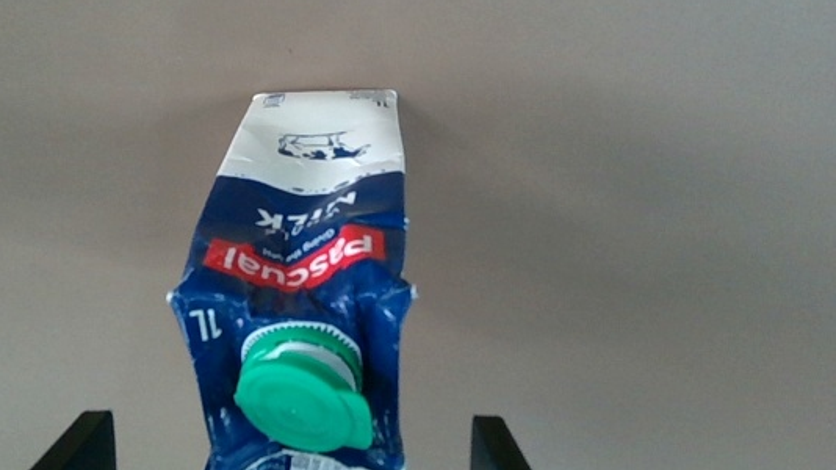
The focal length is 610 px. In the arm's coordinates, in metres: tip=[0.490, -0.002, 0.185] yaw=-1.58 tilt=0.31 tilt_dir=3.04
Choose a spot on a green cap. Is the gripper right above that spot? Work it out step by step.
Green cap: at (298, 395)
Going straight down, the gripper lands at: (298, 429)
Gap right in the picture ≈ 0.002 m
Gap up in the picture ≈ 0.024 m
Picture right, in the arm's axes = (cos(yaw), sin(yaw)) = (cos(-1.58), sin(-1.58)) = (-0.009, -1.000)
Picture up, in the arm's axes = (-sin(yaw), cos(yaw)) = (1.000, -0.009)
Move = gap right · picture right + gap up · picture up = 0.002 · (-0.009, -1.000) + 0.024 · (1.000, -0.009) = (0.024, -0.002) m
Target = tip + move = (0.490, -0.002) + (0.024, -0.002) = (0.514, -0.004) m
Length of the move = √(0.024² + (-0.002)²) = 0.024 m
Lined up (within 0.02 m)? 0.024 ≥ 0.02, so no
